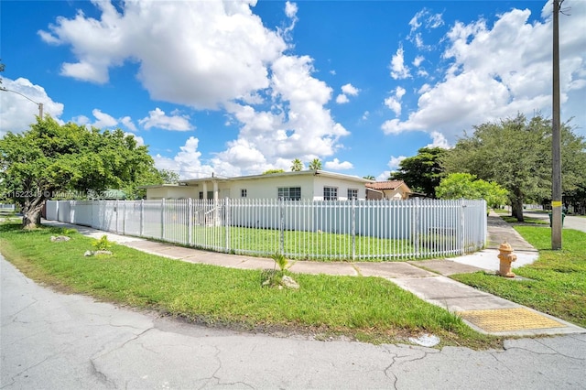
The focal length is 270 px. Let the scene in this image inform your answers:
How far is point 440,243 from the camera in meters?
8.24

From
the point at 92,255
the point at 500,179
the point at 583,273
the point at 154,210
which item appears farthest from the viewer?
the point at 500,179

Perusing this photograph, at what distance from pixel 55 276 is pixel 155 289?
3198mm

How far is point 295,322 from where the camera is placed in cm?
378

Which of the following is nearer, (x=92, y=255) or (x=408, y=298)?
(x=408, y=298)

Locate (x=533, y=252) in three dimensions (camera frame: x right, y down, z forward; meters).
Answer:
(8.03, 1.91, 8.93)

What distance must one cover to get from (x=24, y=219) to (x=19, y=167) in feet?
16.6

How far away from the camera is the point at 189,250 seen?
30.0 ft

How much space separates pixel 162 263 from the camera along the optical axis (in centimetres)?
714

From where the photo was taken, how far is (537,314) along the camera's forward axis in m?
4.11

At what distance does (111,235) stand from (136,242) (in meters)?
3.25

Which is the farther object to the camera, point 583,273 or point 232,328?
point 583,273

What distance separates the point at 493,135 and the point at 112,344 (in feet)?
89.5

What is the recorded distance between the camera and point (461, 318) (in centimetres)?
384

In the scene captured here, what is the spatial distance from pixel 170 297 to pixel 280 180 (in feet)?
40.0

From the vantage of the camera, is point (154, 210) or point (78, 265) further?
point (154, 210)

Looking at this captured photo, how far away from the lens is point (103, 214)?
1543 centimetres

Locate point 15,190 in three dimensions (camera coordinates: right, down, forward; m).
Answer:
(-23.46, -0.35, 22.55)

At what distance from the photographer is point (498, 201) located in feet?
47.6

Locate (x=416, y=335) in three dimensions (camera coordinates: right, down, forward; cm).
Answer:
(161, 184, 350)

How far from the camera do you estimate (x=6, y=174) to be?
13.7 meters

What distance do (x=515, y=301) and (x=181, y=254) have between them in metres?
8.27

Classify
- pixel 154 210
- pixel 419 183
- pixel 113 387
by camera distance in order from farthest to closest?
pixel 419 183 > pixel 154 210 > pixel 113 387
